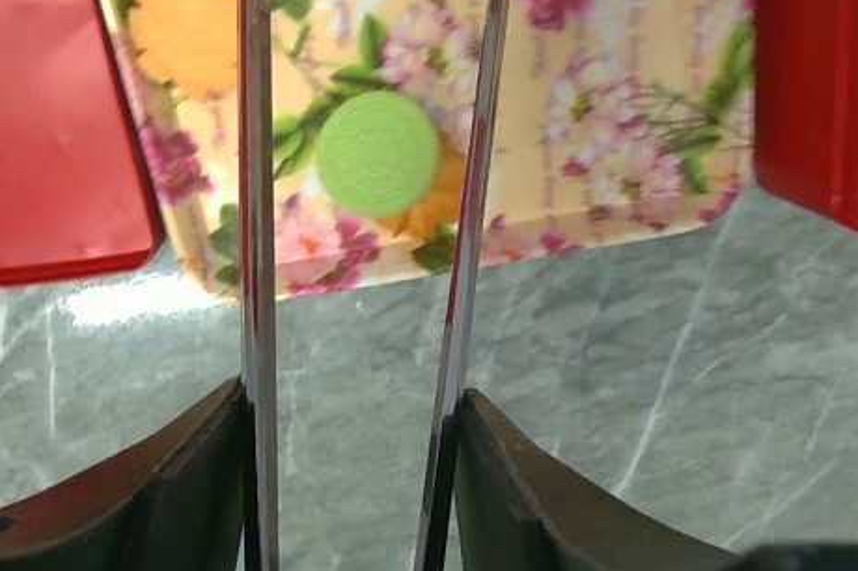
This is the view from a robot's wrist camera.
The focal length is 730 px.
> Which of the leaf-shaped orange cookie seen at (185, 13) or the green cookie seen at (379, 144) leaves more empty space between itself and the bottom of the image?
the leaf-shaped orange cookie
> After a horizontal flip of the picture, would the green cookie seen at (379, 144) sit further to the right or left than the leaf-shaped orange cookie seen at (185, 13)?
left
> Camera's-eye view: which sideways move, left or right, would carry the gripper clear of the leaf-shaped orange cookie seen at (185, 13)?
right
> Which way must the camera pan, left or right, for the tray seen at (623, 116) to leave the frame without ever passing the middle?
left
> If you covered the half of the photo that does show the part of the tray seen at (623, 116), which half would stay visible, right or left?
left
